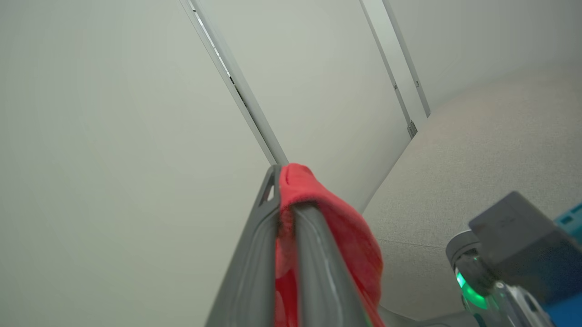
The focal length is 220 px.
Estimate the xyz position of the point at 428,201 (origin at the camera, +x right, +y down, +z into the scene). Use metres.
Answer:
(0.311, 0.104, 0.496)

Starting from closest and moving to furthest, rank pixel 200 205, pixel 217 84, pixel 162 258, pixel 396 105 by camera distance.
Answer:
1. pixel 162 258
2. pixel 200 205
3. pixel 217 84
4. pixel 396 105

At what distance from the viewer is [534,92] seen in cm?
70.3

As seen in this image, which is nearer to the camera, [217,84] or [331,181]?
[217,84]

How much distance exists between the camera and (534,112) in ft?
1.947

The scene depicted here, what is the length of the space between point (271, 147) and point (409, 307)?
1.883ft

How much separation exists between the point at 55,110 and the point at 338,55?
3.432 ft

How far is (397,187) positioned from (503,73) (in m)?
0.989

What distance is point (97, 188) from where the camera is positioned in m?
0.444

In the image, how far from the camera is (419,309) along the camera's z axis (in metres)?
0.473

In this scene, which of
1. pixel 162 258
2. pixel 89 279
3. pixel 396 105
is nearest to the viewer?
pixel 89 279

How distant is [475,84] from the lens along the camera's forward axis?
1145 millimetres

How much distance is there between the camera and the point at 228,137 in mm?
656

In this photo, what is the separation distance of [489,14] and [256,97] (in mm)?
1145

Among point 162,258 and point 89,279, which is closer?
point 89,279

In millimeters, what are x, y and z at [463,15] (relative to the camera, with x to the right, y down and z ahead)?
(833, -683, 1029)

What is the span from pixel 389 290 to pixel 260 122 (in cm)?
59.5

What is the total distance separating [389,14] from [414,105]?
1.887 feet

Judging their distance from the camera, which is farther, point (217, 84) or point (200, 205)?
point (217, 84)

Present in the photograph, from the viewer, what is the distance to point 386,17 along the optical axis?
1259 millimetres

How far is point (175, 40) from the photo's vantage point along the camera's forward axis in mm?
587

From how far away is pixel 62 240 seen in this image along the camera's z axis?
1.298 ft

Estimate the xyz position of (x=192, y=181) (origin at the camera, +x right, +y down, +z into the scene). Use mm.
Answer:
(-257, 66, 572)
